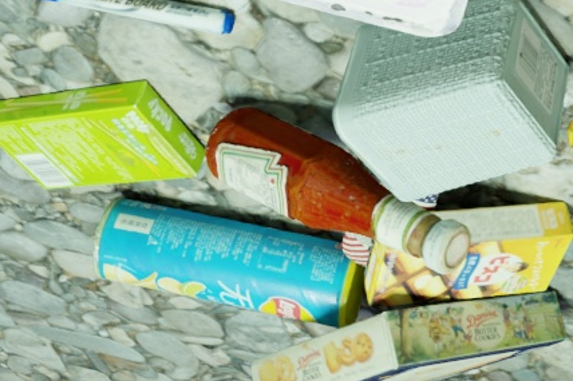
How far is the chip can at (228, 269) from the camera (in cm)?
99.1
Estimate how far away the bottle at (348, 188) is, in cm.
81.9
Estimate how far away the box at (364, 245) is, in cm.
90.0
